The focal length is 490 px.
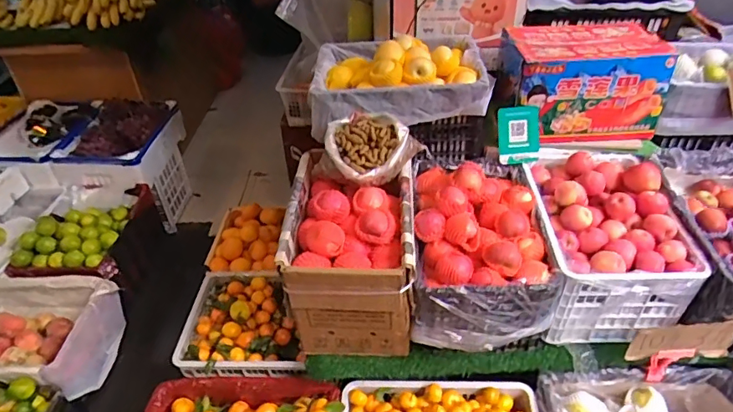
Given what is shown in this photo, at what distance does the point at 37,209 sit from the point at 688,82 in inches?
99.93

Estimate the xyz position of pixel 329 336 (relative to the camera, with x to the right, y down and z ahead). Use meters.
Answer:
(-0.094, 0.335, 1.273)

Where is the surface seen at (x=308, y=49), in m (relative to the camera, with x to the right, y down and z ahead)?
(-0.215, -0.584, 1.849)

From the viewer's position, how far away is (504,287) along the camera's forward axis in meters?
1.119

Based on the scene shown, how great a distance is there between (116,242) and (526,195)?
4.793ft

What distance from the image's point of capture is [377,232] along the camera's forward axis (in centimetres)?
119.2

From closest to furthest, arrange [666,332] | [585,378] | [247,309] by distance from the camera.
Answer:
[666,332], [585,378], [247,309]

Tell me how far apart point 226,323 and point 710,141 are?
1.591 metres

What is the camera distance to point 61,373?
1.476 meters

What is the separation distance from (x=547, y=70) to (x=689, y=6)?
114.3cm

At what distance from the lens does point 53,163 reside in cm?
208.0

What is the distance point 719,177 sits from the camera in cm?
144.4

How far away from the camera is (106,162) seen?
2120mm

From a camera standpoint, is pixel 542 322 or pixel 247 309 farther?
pixel 247 309

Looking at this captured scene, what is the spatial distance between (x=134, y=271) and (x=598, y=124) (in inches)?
67.47

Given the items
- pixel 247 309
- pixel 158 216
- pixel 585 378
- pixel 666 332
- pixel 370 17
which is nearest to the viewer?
pixel 666 332

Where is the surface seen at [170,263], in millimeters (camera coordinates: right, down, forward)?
(-856, 252, 2172)

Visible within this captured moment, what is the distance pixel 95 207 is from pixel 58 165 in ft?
0.874

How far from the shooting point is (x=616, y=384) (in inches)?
51.30

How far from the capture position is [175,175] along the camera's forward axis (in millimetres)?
2514

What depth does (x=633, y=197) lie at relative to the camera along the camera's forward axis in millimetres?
1347

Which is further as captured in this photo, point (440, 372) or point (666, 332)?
point (440, 372)

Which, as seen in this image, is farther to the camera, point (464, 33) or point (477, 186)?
point (464, 33)
